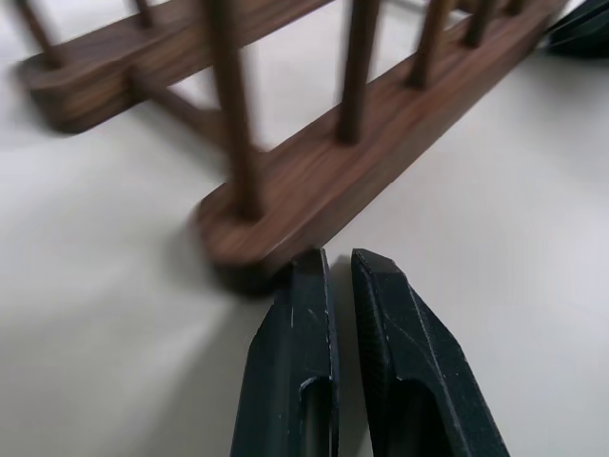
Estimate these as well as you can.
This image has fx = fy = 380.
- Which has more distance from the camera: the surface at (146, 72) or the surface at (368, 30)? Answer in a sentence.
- The surface at (146, 72) is farther.
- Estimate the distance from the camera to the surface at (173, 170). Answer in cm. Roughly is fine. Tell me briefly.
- Estimated at 13 cm.
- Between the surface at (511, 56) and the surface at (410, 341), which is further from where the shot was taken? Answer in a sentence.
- The surface at (511, 56) is the farther one.
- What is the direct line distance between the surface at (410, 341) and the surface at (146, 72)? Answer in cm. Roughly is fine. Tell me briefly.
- ~14 cm
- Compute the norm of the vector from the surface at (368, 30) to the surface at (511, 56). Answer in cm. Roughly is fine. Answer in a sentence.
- It's about 11 cm.
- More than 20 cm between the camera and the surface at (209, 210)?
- No
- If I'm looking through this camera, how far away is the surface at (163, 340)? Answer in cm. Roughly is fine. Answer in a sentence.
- I'd say 9 cm.
